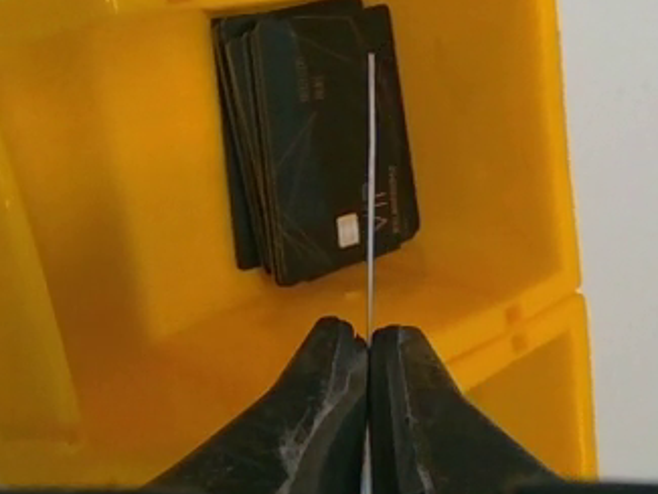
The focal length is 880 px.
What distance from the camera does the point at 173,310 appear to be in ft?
0.931

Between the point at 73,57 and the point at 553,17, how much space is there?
141 mm

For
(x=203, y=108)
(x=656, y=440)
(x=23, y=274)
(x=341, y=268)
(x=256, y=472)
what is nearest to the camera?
(x=256, y=472)

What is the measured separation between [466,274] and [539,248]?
0.028 meters

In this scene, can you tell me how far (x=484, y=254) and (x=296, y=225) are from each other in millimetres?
65

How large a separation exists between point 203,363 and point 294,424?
17.6cm

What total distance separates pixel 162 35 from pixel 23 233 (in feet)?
0.282

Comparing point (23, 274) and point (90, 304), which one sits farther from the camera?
point (90, 304)

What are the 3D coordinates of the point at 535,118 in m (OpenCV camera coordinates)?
(0.064, -0.040, 0.266)

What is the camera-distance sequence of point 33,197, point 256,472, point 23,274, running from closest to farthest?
point 256,472, point 23,274, point 33,197

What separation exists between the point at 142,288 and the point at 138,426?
0.184 ft

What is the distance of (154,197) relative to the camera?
27.4 centimetres

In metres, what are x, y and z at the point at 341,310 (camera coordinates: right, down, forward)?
(0.004, 0.020, 0.283)

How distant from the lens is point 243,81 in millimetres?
278

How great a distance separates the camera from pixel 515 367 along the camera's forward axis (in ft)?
0.993

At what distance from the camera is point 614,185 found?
1.373 ft

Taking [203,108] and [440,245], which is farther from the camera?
[440,245]

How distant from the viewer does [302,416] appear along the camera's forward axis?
0.308 ft

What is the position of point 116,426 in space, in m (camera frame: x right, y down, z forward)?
(-0.055, 0.047, 0.235)

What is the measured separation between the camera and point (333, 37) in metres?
0.291

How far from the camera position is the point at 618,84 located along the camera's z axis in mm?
408

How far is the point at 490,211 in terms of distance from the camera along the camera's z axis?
29.3 cm

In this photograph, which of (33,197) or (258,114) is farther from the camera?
(258,114)
